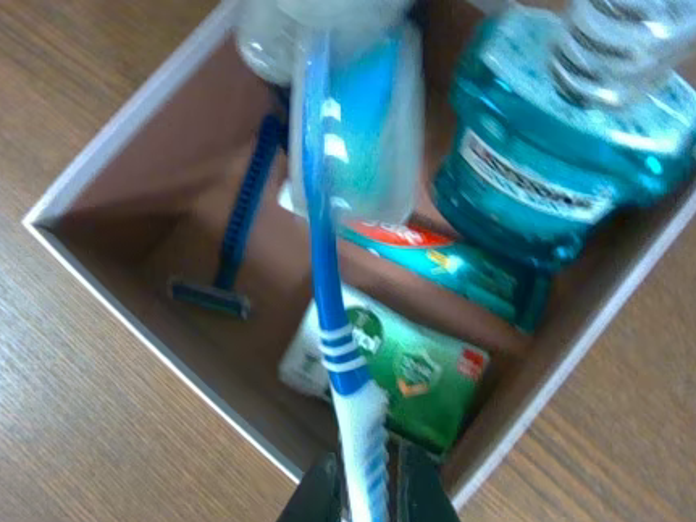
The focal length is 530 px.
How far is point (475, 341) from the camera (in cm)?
27.4
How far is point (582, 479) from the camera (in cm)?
25.8
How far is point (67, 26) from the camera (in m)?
0.328
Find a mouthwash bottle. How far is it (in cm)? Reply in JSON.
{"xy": [582, 113], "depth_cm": 15.1}
